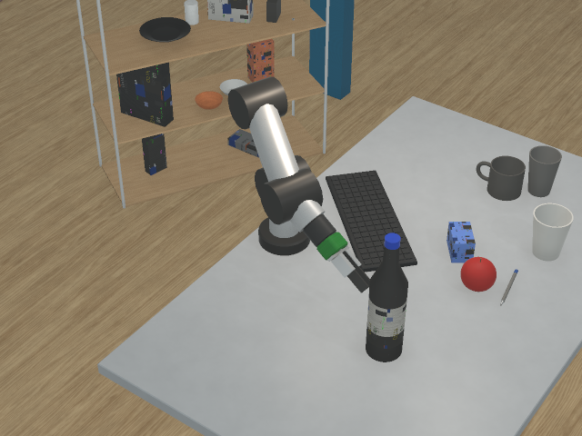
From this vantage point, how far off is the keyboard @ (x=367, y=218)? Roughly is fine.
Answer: around 2.5 m
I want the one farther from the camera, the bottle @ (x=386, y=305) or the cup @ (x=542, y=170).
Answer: the cup
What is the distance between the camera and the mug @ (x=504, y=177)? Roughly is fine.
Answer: around 2.5 m
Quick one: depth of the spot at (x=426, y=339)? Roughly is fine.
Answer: around 2.2 m
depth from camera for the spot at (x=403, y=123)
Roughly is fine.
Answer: around 2.8 m
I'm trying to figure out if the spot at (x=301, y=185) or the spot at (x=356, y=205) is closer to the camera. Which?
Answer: the spot at (x=301, y=185)
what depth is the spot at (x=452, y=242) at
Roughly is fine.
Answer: around 2.4 m
